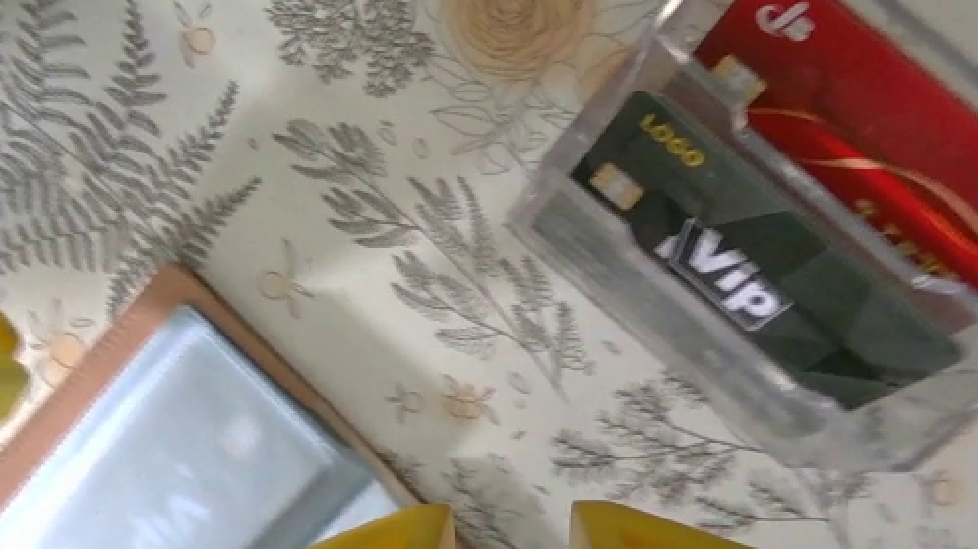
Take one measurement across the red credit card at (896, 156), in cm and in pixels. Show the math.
True size ≈ 2.8 cm
Endpoints: (854, 207), (950, 92)
Apparent size = sqrt((950 - 854)^2 + (207 - 92)^2) = 150 px
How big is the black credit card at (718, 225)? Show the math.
True size ≈ 8.8 cm
Endpoints: (605, 131), (909, 385)
Apparent size = sqrt((909 - 605)^2 + (385 - 131)^2) = 396 px
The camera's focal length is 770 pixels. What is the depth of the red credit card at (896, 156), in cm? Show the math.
Depth = focal length * true size / apparent size = 770 * 2.8 / 150 = 14.4 cm
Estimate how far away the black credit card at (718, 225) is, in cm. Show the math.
Depth = focal length * true size / apparent size = 770 * 8.8 / 396 = 17.1 cm
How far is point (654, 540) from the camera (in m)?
0.079
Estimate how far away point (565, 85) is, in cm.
21.1
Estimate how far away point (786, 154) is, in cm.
15.9
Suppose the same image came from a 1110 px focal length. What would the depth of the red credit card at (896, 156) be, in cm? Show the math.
Depth = focal length * true size / apparent size = 1110 * 2.8 / 150 = 20.7 cm
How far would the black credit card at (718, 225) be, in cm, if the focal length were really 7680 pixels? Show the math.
Depth = focal length * true size / apparent size = 7680 * 8.8 / 396 = 170.7 cm
